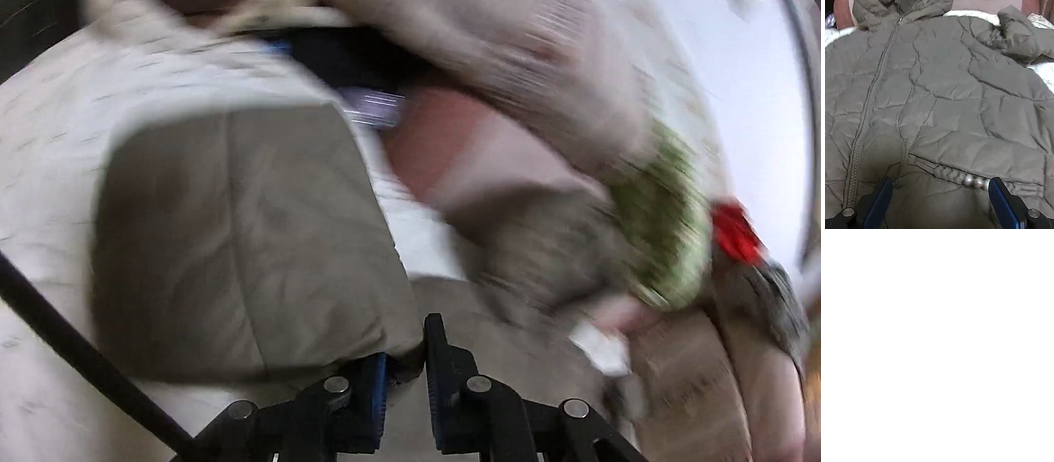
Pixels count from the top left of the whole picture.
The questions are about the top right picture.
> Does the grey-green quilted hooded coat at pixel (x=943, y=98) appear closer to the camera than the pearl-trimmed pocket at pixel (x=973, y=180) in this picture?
no
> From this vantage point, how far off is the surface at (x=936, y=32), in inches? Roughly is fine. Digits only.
14
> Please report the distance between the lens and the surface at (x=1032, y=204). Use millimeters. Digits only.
121
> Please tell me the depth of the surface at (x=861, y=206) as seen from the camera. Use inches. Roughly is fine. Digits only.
3
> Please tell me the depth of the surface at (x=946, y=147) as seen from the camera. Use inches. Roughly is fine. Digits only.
6
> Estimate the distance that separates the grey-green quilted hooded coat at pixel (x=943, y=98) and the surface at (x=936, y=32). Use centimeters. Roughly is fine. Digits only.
22
